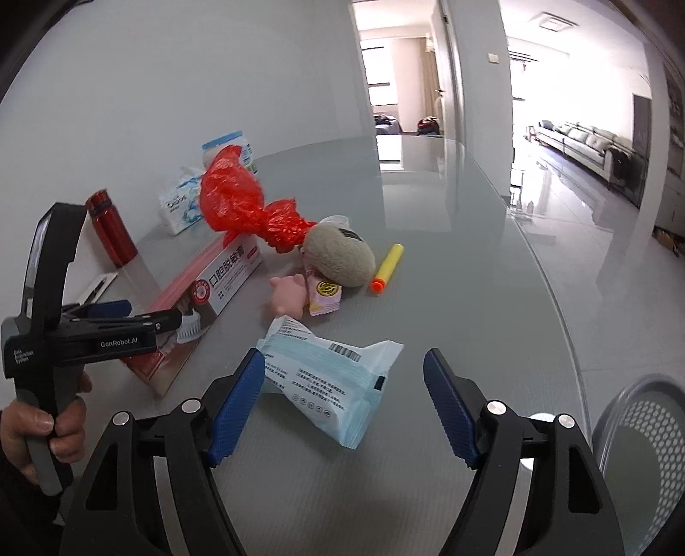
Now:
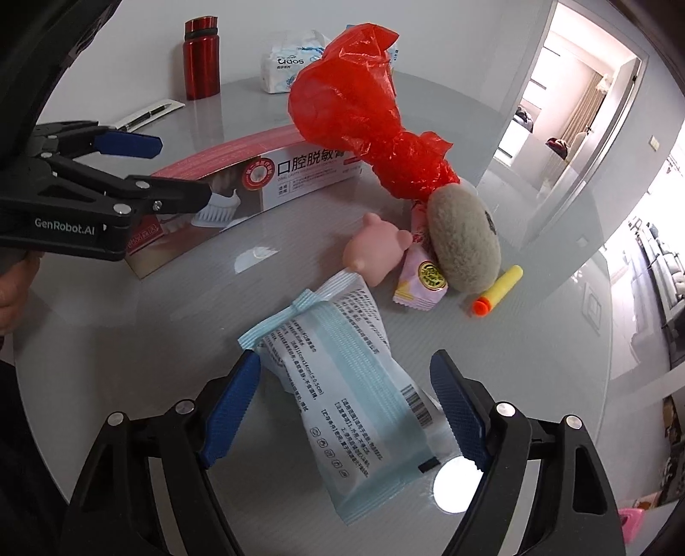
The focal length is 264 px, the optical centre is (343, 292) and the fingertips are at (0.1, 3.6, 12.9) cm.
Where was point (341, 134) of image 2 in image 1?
[237, 232]
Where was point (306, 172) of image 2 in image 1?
[228, 276]
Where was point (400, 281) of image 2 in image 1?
[310, 302]
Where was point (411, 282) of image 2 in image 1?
[316, 299]
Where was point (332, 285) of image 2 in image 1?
[272, 329]
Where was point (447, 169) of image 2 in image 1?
[307, 219]
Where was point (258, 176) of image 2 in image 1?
[201, 293]
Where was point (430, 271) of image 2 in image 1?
[324, 286]
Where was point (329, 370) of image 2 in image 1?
[284, 360]
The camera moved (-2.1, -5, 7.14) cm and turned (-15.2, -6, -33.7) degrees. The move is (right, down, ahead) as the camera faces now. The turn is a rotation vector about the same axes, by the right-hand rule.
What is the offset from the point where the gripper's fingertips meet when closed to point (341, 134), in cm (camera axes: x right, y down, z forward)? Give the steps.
In image 1: (237, 232)
Lens distortion: too large to triangulate
Depth by eye ≈ 14.1 cm
Right of the camera ≈ -0.2 cm
Down from the camera ≈ -9.6 cm
From the fingertips = (right, down, depth) − fingertips = (-0.2, -9.6, 14.1) − (0.1, 3.6, 12.9) = (-0.3, -13.2, 1.2) cm
Between the fingers? no
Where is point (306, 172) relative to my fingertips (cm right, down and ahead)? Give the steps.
In image 1: (228, 276)
Lens distortion: too large to triangulate
Depth by eye ≈ 18.5 cm
Right of the camera ≈ -2.8 cm
Down from the camera ≈ -9.1 cm
From the fingertips = (right, down, depth) − fingertips = (-2.8, -9.1, 18.5) − (0.1, 3.6, 12.9) = (-2.9, -12.7, 5.6) cm
Between the fingers? no
